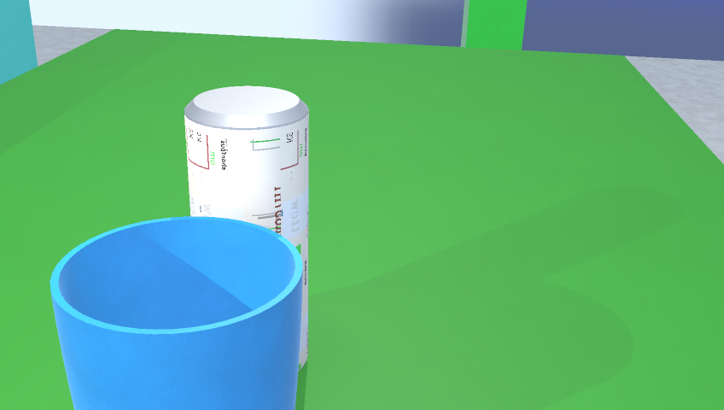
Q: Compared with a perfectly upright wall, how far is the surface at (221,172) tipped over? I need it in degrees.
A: 0°
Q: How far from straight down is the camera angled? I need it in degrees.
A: 66°
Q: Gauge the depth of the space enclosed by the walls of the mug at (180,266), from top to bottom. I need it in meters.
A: 0.090 m
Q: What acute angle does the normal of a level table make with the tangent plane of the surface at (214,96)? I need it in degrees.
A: 90°
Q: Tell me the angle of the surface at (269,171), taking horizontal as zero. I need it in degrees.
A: 90°
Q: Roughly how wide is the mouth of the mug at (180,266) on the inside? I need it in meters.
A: 0.083 m
